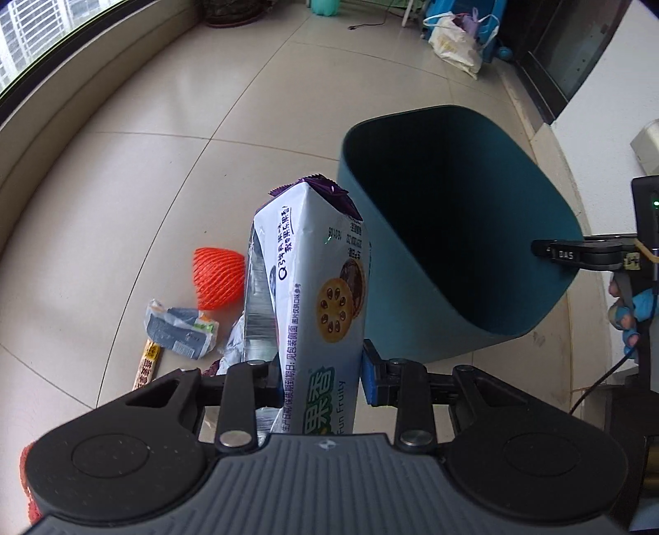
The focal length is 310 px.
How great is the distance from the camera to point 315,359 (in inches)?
4.39

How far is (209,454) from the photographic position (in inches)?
2.12

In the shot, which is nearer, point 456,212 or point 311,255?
point 311,255

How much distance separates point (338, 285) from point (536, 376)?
56.8cm

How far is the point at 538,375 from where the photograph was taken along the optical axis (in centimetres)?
47.6

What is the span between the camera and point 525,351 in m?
0.493

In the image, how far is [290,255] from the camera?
112mm

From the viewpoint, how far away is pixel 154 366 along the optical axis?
0.410 meters

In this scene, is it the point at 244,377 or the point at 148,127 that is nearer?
the point at 244,377

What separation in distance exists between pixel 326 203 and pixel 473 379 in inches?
3.33

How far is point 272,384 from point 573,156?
91.1 cm

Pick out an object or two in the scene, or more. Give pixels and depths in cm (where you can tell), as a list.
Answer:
- grey-blue wrapper (177,329): 40.6 cm
- yellow stick sachet (146,366): 40.2 cm
- teal bin (412,313)
- biscuit packet (317,288): 11.4 cm

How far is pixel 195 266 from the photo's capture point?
444 millimetres

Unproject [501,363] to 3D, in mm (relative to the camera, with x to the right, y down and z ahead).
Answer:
(314, 164, 477)

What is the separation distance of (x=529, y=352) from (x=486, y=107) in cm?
80.8

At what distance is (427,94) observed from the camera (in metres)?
0.803

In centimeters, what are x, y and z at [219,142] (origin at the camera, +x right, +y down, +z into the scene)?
(-24.1, -29.0, 61.7)

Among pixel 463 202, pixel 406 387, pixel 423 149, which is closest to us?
pixel 406 387
